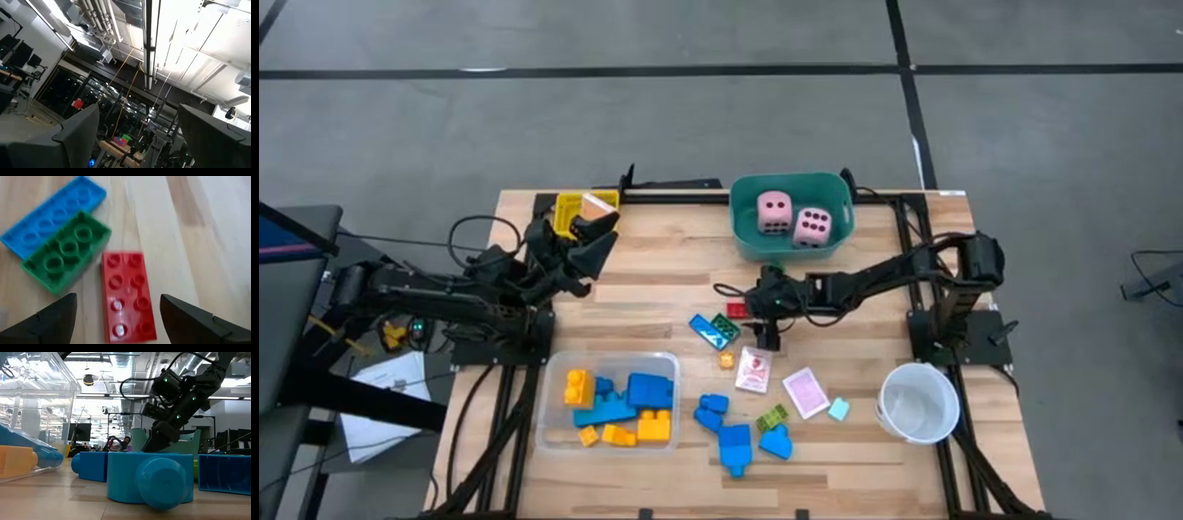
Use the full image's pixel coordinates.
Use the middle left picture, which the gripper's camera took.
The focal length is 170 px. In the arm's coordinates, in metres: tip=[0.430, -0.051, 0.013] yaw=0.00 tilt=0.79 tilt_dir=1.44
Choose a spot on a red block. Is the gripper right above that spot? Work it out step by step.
Red block: pixel (129, 295)
Where the gripper would land: (118, 302)
Error right in the image ≈ 0.008 m
Error up in the image ≈ 0.005 m
Image right, in the arm's axes = (cos(yaw), sin(yaw)) = (cos(0.00), sin(0.00)) = (1.000, 0.000)
Image up, in the arm's axes = (-sin(yaw), cos(yaw)) = (0.000, 1.000)
Move = error right × image right + error up × image up = 0.008 × (1.000, 0.000) + 0.005 × (0.000, 1.000) = (0.008, 0.005) m
Goal = tip + move = (0.430, -0.051) + (0.008, 0.005) = (0.438, -0.046) m
Distance to move = √(0.008² + 0.005²) = 0.009 m
Lined up (within 0.02 m)? 0.009 < 0.02, so yes
